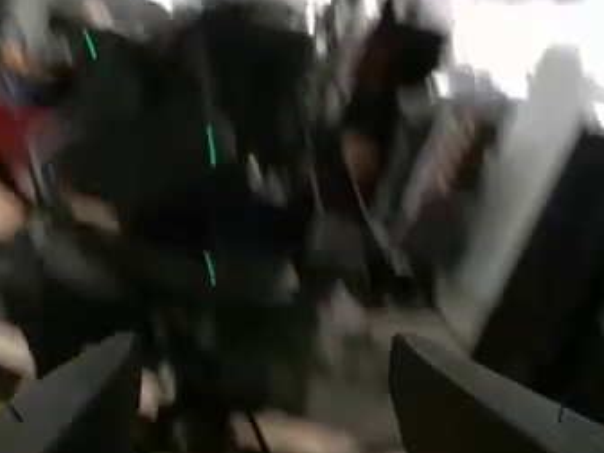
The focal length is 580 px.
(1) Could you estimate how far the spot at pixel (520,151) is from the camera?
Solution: 12.6 feet
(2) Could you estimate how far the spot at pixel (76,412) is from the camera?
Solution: 0.2 feet
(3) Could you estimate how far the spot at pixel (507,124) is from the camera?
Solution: 12.4 feet
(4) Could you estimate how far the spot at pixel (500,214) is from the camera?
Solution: 12.6 feet
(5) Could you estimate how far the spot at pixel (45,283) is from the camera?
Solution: 0.9 feet
